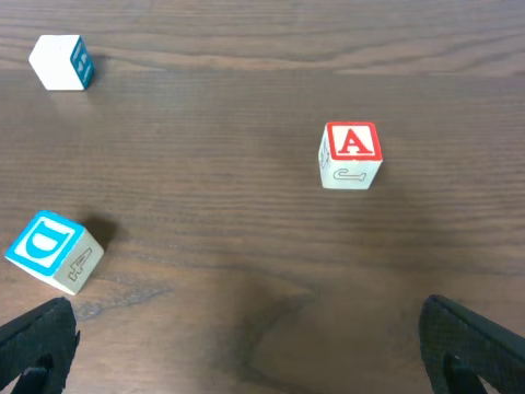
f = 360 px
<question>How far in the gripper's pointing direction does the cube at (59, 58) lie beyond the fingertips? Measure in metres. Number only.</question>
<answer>0.198</answer>
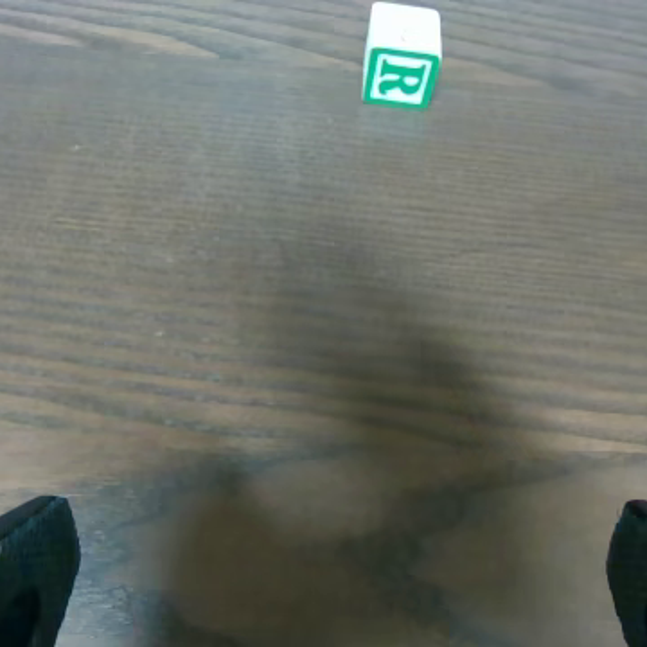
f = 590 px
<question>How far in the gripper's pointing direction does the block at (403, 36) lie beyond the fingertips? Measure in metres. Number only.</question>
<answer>0.200</answer>
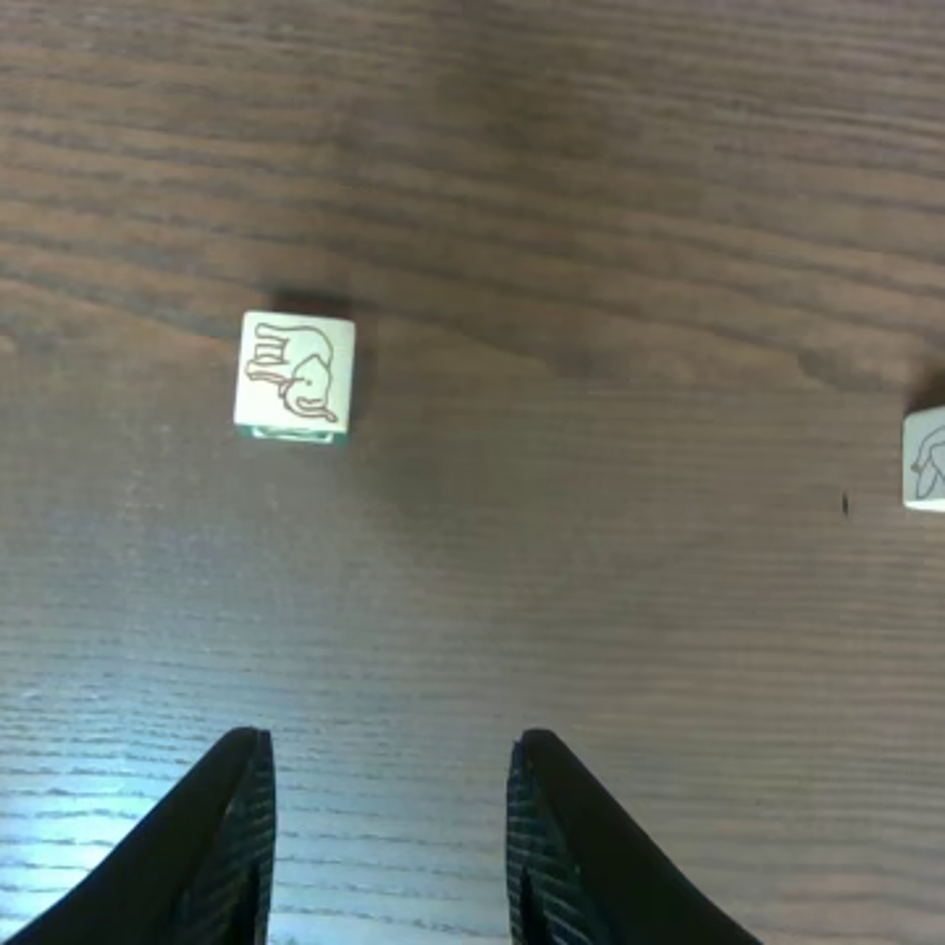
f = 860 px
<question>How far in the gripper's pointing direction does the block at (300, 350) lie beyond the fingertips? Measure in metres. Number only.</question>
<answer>0.146</answer>
